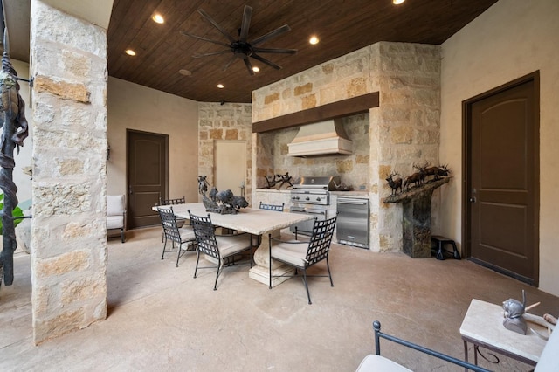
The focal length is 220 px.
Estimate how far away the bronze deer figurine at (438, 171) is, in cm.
317.2
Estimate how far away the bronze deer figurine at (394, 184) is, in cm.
325.8
